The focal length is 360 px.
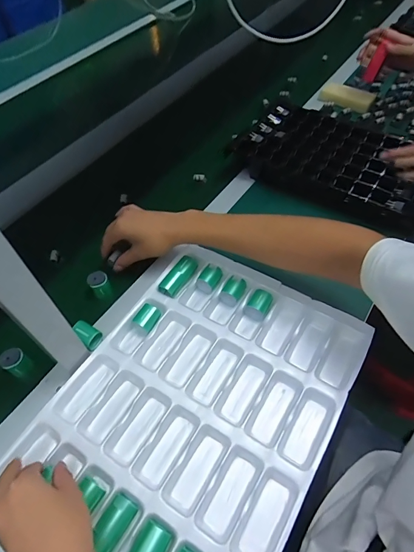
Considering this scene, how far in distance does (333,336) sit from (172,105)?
0.757m

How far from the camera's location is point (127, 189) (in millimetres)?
1093

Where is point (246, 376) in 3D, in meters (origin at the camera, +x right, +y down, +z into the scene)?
(0.055, 0.140, 0.498)

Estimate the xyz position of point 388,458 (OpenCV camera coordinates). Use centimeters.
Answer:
(27.1, 27.2, 53.1)

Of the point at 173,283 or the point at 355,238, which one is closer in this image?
the point at 355,238

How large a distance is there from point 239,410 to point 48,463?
0.239 meters

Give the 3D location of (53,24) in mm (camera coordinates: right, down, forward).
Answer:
(-508, -829, 1194)

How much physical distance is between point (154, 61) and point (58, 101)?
26.69 inches

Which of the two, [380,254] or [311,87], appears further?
[311,87]

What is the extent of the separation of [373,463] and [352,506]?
0.068 metres

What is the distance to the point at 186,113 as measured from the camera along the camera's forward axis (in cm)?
97.9

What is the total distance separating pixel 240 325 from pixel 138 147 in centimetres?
70.0

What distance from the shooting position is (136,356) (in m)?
0.496

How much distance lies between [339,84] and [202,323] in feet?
2.324

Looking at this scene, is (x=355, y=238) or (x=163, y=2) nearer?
(x=355, y=238)

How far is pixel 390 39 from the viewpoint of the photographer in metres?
0.733

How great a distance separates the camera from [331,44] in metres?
0.924

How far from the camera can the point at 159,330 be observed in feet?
1.714

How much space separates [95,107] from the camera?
2208 millimetres

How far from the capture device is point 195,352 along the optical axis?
53.3 centimetres

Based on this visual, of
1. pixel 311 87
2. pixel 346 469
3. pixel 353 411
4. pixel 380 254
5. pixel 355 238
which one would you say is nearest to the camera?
pixel 380 254

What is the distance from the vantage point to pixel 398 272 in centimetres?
36.7

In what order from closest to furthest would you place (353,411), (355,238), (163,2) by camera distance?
1. (355,238)
2. (353,411)
3. (163,2)
